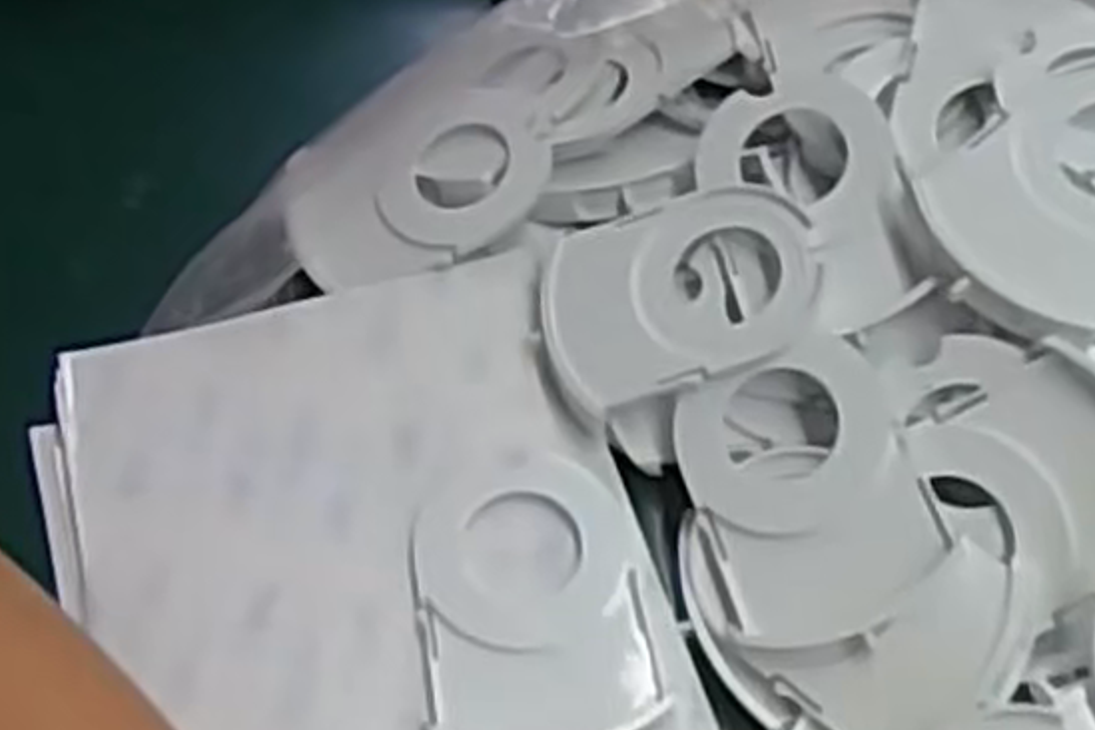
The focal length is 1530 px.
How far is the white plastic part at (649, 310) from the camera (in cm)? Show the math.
Edges: (544, 346), (809, 241)
Physical span ≈ 7.8 cm
Span in the image = √((809 − 544)² + (346 − 241)²) = 285 px
Distance from the camera = focal length × physical span ÷ span in the image = 1530 × 7.8 ÷ 285 = 41.9 cm
